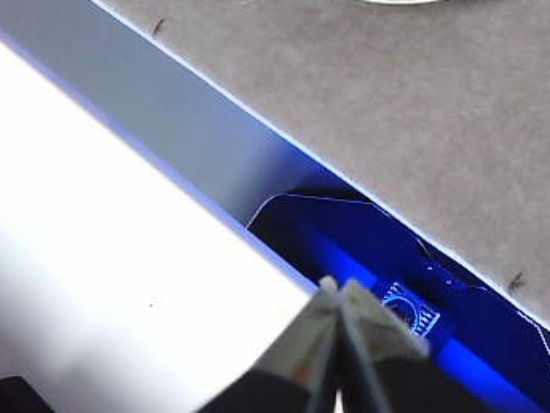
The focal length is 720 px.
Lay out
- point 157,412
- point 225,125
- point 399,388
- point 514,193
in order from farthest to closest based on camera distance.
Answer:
1. point 225,125
2. point 157,412
3. point 514,193
4. point 399,388

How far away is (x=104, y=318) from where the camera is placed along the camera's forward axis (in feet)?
1.295

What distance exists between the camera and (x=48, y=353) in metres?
0.410

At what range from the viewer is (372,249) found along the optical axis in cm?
100.0

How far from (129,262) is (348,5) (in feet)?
0.571

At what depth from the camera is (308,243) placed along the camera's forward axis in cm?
103.9

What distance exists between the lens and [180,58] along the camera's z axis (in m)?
0.370

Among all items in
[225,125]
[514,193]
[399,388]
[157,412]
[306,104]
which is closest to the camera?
[399,388]

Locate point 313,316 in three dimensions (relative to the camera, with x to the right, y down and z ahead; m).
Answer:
(0.006, 0.018, 0.116)

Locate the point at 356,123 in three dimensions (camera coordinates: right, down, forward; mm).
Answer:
(38, -39, 330)

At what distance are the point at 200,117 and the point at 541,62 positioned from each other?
3.299 feet

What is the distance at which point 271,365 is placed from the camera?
3.92 inches

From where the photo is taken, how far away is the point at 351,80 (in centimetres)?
33.3

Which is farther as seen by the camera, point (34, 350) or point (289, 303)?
point (34, 350)

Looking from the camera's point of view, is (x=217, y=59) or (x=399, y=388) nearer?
(x=399, y=388)

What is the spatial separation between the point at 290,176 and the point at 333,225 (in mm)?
187

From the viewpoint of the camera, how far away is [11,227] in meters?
0.422

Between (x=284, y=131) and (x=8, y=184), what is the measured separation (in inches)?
6.91

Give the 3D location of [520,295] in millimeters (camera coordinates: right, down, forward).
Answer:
(102, 37, 295)

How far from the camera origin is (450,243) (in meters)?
0.309

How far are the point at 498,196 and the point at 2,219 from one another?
0.278 meters

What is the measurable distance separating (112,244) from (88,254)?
0.053 feet
